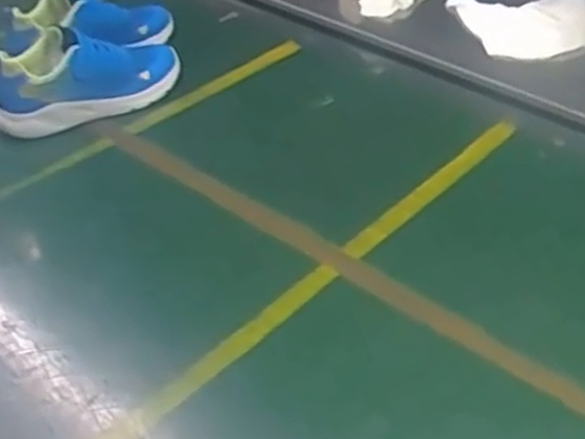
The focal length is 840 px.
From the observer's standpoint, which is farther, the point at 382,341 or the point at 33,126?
the point at 33,126

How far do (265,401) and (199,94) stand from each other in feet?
1.704

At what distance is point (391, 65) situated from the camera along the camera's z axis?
1.167 metres

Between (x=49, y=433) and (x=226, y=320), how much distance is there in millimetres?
193

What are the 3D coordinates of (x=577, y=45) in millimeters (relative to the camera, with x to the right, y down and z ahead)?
(409, -250, 1197)

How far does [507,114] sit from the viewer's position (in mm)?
1055

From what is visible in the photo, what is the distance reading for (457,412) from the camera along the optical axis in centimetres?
70.2

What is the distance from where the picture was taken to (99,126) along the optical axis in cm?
105.3

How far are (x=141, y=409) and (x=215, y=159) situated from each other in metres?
0.446

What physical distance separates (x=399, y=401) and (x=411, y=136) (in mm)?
462

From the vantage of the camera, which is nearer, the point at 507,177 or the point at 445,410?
the point at 445,410

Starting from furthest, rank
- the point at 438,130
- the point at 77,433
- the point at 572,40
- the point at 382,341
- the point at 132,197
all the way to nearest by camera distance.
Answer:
the point at 572,40 > the point at 438,130 > the point at 132,197 > the point at 382,341 > the point at 77,433

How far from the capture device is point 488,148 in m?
1.014

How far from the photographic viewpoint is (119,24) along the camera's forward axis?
1177 mm

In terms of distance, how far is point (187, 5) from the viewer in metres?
1.340

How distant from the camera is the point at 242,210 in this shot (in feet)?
3.016

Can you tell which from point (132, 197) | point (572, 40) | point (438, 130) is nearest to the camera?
point (132, 197)

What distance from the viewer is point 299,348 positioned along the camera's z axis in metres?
0.752

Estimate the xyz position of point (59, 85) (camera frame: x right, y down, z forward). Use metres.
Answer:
(-0.287, -0.165, 1.029)

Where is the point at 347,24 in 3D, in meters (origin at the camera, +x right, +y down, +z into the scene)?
(0.083, -0.294, 1.262)

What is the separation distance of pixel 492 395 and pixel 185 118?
0.565m

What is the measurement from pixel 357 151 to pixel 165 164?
0.259m

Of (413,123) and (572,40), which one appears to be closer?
(413,123)
